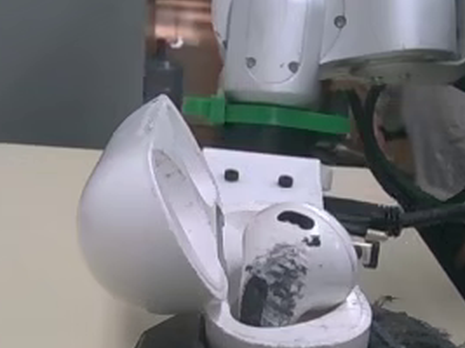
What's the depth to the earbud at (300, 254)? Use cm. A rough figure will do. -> About 8 centimetres from the camera.
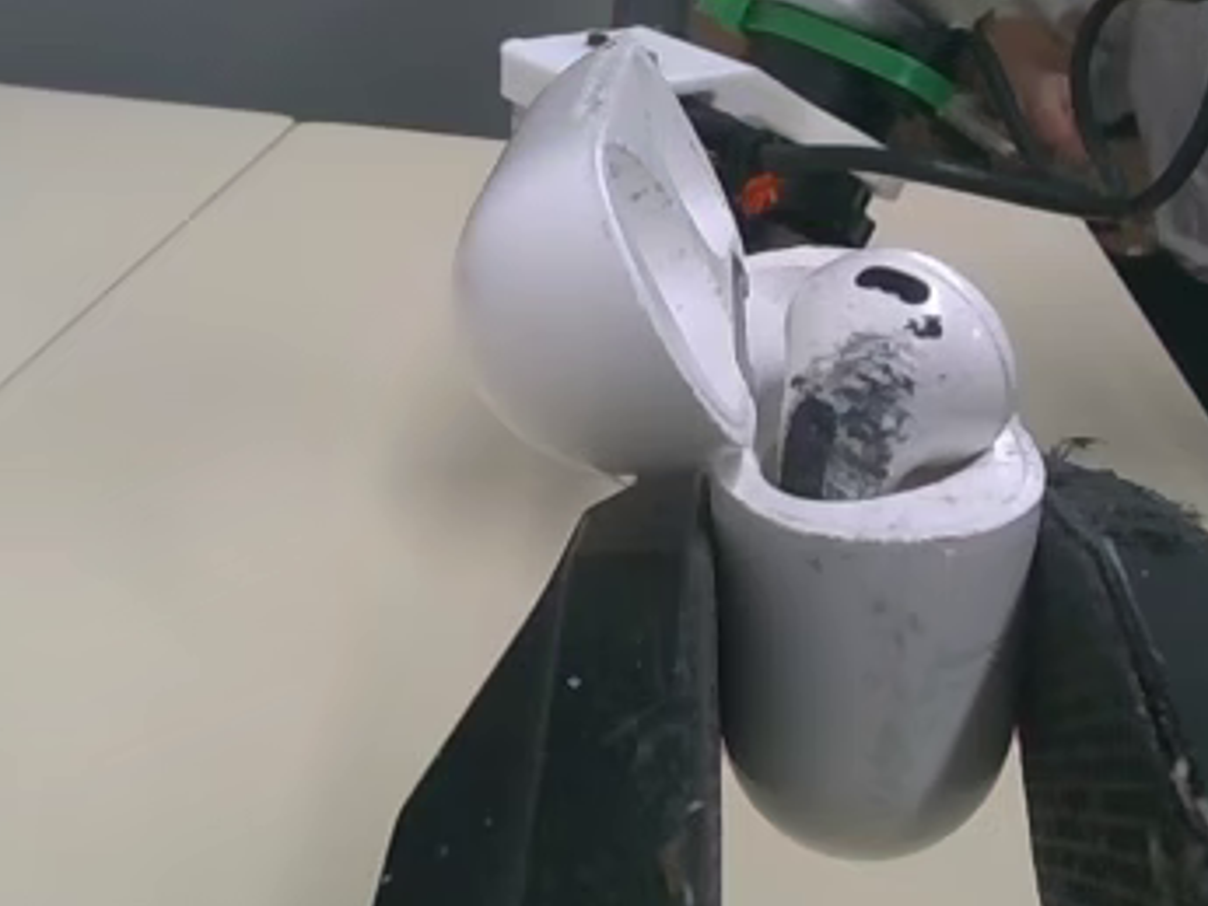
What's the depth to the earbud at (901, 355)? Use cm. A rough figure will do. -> About 8 centimetres from the camera.
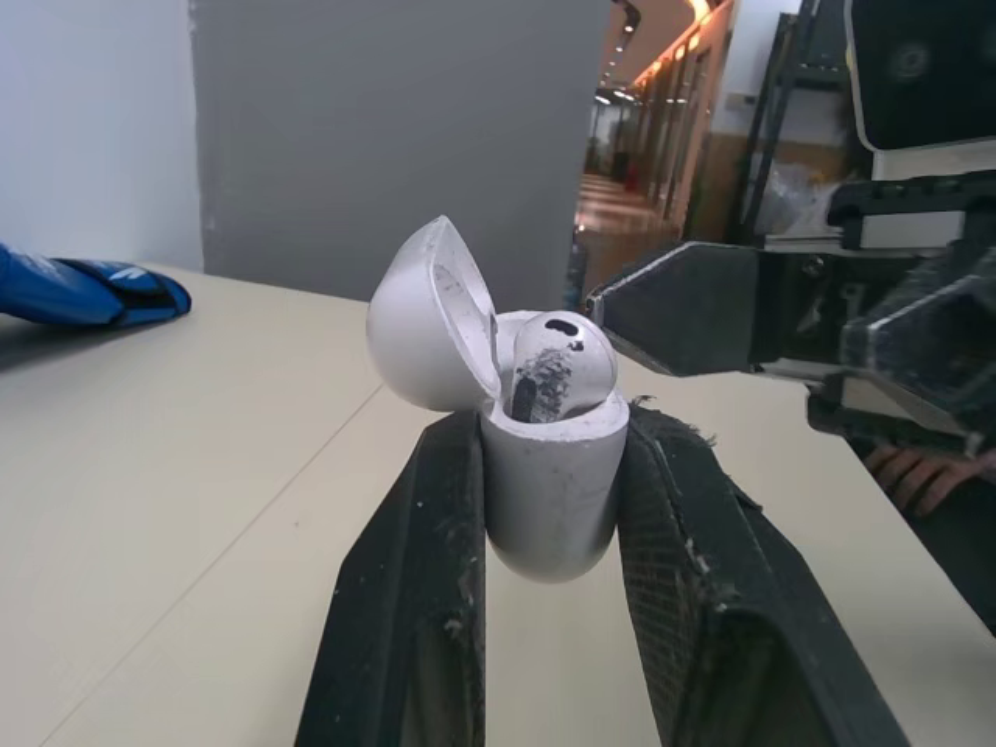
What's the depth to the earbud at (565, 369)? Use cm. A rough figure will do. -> About 8 centimetres from the camera.
